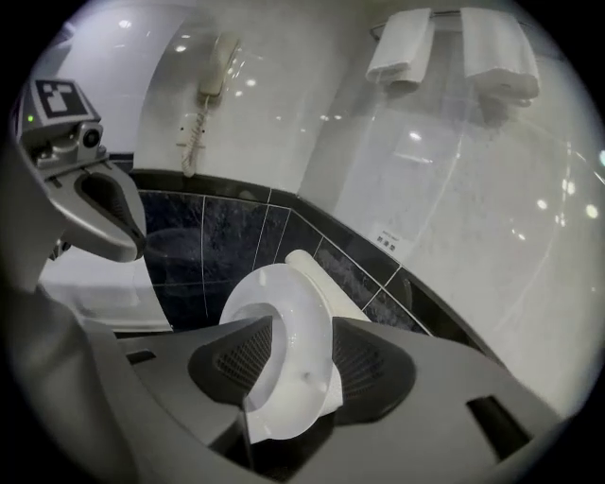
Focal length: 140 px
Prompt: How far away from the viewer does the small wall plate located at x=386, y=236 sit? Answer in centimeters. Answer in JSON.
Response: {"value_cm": 29.7}

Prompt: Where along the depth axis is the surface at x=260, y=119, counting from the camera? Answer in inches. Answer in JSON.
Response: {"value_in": 13.6}

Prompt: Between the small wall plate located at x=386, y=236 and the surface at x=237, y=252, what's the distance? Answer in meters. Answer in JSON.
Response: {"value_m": 0.554}

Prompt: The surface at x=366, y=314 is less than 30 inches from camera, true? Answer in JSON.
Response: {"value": true}

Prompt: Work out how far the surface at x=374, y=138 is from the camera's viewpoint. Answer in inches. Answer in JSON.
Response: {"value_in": 11.7}

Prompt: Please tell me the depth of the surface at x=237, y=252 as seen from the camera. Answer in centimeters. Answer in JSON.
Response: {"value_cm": 58.3}

